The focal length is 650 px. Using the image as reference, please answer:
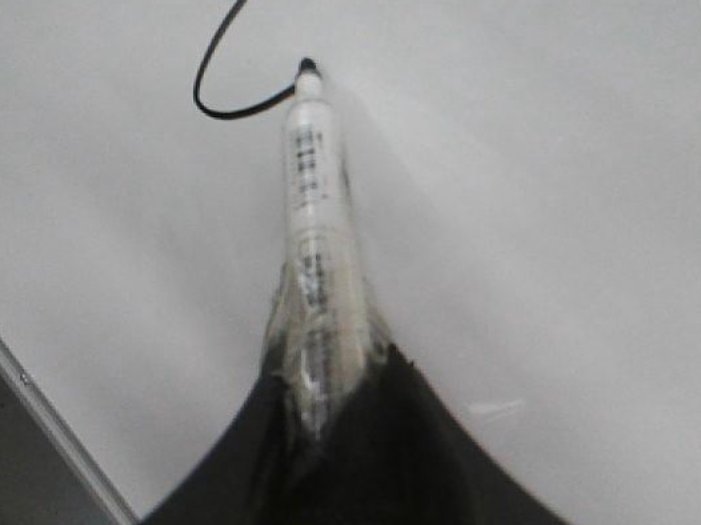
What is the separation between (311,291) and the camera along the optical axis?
123mm

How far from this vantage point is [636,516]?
0.554ft

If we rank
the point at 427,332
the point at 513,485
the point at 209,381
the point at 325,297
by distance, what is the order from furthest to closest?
the point at 209,381, the point at 427,332, the point at 325,297, the point at 513,485

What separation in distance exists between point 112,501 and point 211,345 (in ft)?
0.379

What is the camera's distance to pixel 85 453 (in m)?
0.295

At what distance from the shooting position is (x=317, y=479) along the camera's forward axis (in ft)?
0.273

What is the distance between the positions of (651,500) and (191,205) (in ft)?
0.523

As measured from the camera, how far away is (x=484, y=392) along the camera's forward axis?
0.593 ft

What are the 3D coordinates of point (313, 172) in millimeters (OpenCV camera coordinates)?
(-8, -20, 147)

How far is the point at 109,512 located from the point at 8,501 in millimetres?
760

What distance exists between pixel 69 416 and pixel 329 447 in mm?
240

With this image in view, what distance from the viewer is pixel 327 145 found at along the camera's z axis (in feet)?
0.513

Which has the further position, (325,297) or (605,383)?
(605,383)

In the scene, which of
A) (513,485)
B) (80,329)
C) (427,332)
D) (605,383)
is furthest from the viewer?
(80,329)

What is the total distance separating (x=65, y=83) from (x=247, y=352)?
118 mm

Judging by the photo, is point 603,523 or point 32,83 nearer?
point 603,523

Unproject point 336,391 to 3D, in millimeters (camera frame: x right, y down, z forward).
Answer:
(-2, 20, 104)

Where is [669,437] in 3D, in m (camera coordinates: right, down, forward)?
(0.075, 0.041, 0.160)

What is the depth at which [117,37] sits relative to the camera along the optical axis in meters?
0.220

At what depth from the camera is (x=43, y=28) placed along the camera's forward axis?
233 millimetres

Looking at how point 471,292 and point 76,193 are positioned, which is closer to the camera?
point 471,292

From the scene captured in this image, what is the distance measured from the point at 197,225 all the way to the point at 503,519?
6.64 inches

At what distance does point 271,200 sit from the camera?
0.204 meters
